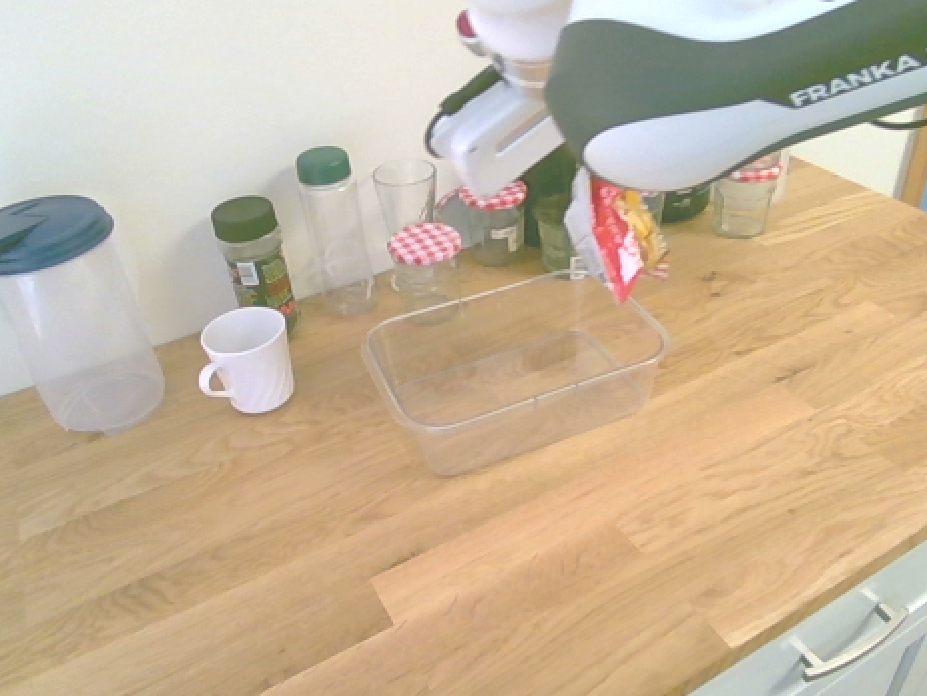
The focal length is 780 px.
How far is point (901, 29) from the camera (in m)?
0.27
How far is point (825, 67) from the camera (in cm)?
29.0
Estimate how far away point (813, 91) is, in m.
0.30
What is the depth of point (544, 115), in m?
0.53
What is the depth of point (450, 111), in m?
0.50
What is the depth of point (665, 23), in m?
0.33
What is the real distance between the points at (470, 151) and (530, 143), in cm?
5.2
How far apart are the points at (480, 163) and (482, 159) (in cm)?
0.4
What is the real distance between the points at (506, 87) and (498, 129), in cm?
2.7
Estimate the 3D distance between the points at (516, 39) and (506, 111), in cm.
7.0
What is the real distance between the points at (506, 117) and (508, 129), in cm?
1.2
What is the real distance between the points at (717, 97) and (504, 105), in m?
0.22
